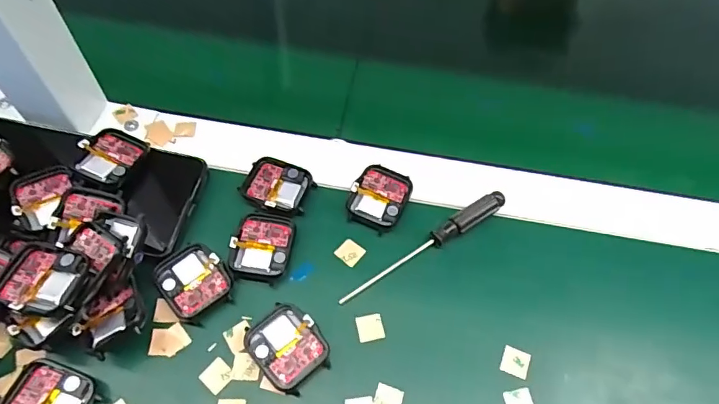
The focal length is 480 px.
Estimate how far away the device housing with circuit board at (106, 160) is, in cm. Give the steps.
Opposite edges: (76, 143), (136, 169)
Physical size ≈ 4.3 cm
Apparent size = √((136 − 76)² + (169 − 143)²) = 65 px
Depth = focal length × physical size ÷ apparent size = 480 × 4.3 ÷ 65 = 31.8 cm
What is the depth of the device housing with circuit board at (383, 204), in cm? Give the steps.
Opposite edges: (391, 170), (365, 225)
Physical size ≈ 4.2 cm
Apparent size = √((391 − 365)² + (225 − 170)²) = 61 px
Depth = focal length × physical size ÷ apparent size = 480 × 4.2 ÷ 61 = 33.0 cm
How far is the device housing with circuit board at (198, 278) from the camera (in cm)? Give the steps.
Opposite edges: (161, 296), (224, 264)
Physical size ≈ 4.3 cm
Apparent size = √((224 − 161)² + (296 − 264)²) = 71 px
Depth = focal length × physical size ÷ apparent size = 480 × 4.3 ÷ 71 = 29.1 cm
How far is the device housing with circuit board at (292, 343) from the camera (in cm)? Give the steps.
Opposite edges: (262, 318), (311, 374)
Physical size ≈ 4.3 cm
Apparent size = √((311 − 262)² + (374 − 318)²) = 74 px
Depth = focal length × physical size ÷ apparent size = 480 × 4.3 ÷ 74 = 27.9 cm
